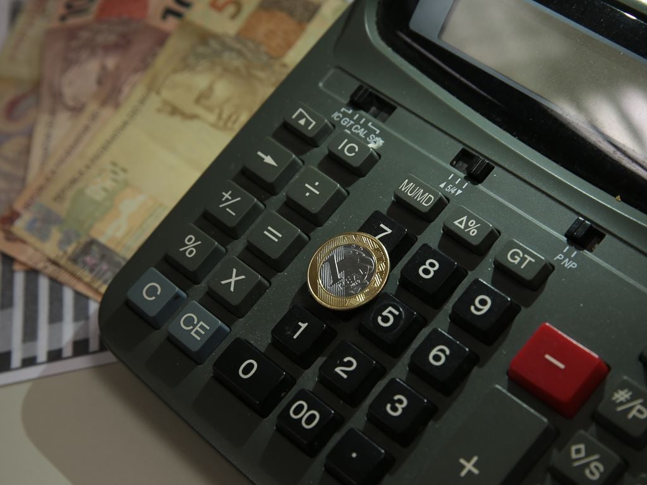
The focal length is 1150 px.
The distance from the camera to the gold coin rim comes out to 14 in.
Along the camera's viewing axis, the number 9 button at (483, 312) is 13 in out.
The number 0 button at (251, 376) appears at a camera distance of 14 in.
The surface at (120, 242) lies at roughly 17 in from the camera.
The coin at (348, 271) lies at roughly 14 in from the camera.
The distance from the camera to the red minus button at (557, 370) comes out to 13 in.
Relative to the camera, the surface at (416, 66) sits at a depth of 15 in.
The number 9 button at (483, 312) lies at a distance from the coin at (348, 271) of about 2 in.
